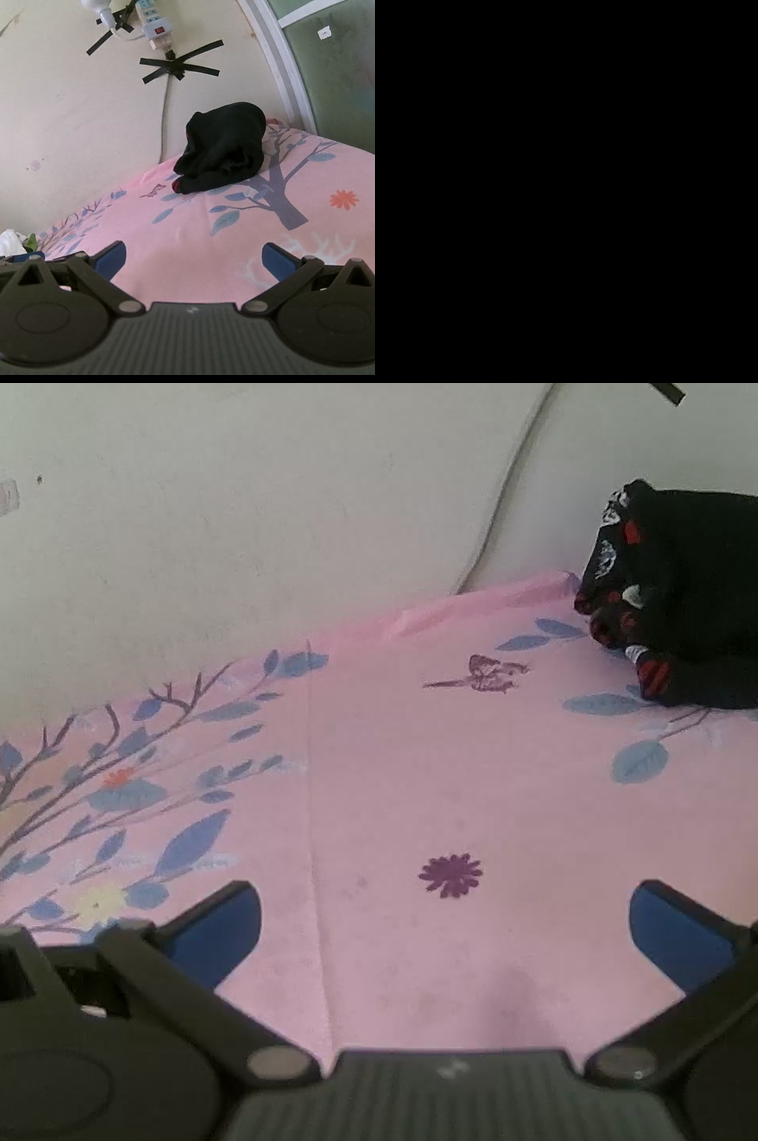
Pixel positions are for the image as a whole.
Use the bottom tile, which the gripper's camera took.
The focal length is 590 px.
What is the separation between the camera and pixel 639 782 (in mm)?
255

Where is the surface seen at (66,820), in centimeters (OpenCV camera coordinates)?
(-20.7, 3.9, 34.7)

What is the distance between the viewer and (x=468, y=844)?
0.254 m

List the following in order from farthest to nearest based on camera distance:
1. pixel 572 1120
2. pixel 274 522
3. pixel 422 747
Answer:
pixel 274 522 → pixel 422 747 → pixel 572 1120

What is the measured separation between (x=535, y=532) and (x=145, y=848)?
404mm

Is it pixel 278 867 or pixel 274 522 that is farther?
pixel 274 522

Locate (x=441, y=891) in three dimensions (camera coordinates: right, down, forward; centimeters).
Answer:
(2.5, 5.2, 23.3)

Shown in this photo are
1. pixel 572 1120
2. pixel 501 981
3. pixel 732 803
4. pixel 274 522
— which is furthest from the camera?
pixel 274 522

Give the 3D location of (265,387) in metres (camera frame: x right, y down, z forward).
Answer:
(-0.095, -0.285, 0.380)

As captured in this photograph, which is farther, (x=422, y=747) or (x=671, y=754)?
(x=422, y=747)

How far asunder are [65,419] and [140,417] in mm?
65

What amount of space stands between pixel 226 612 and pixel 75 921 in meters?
0.291

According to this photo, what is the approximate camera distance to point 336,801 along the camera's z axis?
30.6cm

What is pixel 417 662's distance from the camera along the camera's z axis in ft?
1.445

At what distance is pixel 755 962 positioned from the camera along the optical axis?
2.84 inches

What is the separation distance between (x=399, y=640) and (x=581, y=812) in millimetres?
278

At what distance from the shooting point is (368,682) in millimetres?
426

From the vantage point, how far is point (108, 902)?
0.269 meters

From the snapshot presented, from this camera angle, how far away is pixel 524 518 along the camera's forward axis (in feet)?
1.542

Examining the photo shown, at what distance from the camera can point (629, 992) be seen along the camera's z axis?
0.170 metres

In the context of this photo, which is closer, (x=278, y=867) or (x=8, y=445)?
(x=278, y=867)

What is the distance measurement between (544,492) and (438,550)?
0.110 m

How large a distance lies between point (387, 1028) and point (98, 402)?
0.464m
